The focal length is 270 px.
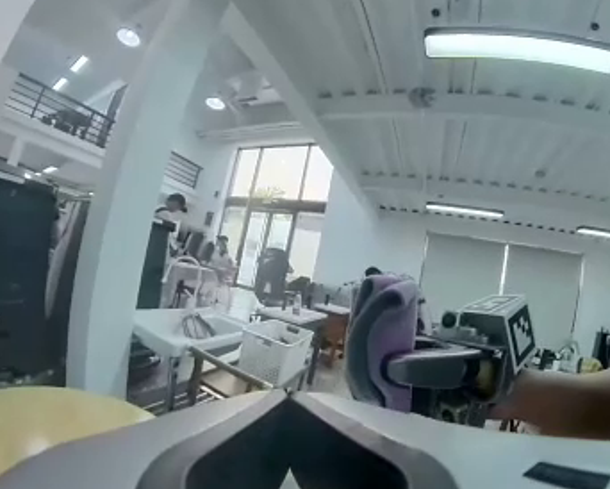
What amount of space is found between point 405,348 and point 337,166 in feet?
11.214

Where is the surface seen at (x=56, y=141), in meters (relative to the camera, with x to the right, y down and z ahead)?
(-4.766, -2.043, 3.879)

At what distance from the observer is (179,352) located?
92.7 centimetres

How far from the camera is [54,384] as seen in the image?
0.926 meters

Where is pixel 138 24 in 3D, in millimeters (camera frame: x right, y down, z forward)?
(-2873, -3926, 3506)

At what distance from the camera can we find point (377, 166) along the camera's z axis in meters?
3.814

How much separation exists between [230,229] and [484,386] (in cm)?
583.0

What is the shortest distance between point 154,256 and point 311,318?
1444 millimetres

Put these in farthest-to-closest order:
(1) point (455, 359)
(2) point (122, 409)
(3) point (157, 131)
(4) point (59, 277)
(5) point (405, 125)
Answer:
(5) point (405, 125) > (4) point (59, 277) > (3) point (157, 131) > (2) point (122, 409) > (1) point (455, 359)

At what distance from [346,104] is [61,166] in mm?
5793

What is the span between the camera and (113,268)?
928mm

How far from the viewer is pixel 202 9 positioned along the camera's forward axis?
1065 millimetres

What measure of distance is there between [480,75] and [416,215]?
3.565m

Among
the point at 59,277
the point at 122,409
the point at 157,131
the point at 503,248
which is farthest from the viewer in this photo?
the point at 503,248

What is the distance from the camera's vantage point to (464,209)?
3.725 metres

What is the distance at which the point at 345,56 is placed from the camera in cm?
187.2

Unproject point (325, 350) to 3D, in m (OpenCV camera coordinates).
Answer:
(0.290, 1.464, 3.554)

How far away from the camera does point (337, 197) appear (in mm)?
5604

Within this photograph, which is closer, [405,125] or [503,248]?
[405,125]

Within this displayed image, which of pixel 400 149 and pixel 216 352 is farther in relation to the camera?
pixel 400 149

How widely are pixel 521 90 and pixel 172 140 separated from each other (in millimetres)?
2484

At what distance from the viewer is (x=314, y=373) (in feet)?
9.688

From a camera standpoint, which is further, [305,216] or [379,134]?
[305,216]
